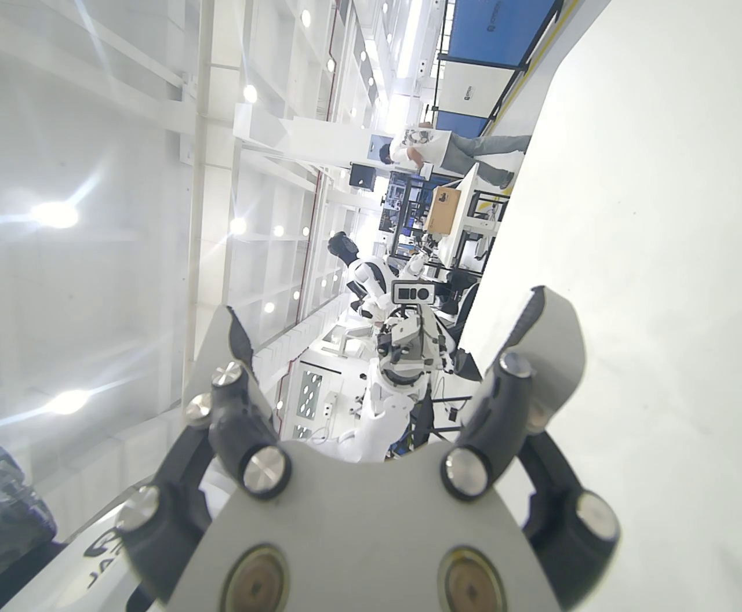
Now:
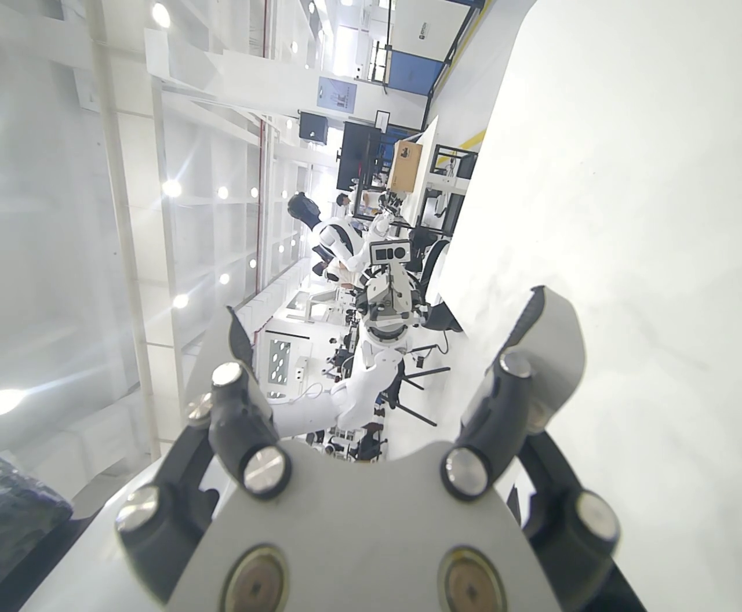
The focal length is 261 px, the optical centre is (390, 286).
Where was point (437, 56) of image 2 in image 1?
[481, 113]
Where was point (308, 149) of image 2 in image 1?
[357, 195]
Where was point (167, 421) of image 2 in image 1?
hidden
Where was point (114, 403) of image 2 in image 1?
[156, 417]
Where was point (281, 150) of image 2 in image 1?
[333, 196]
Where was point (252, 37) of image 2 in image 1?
[319, 106]
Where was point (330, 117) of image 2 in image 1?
[378, 168]
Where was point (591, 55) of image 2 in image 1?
[627, 88]
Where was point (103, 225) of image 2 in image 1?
[179, 254]
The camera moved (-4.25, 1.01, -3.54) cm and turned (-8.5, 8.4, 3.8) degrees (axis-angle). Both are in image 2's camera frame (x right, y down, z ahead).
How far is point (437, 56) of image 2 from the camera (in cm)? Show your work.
Match in image 1: (481, 113)
Lens distortion: small
Corrected for the turn = (481, 113) rotated by (8.5, -8.4, -3.8) degrees = (434, 54)
Disparity in x = 434 − 437 = -3 px, too small to triangulate
Depth by eye ≈ 367.0 cm
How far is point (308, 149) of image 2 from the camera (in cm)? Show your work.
Match in image 1: (357, 195)
Lens distortion: small
Corrected for the turn = (357, 195) rotated by (8.5, -8.4, -3.8) degrees = (305, 149)
Disparity in x = 305 − 308 = -3 px, too small to triangulate
Depth by eye ≈ 510.9 cm
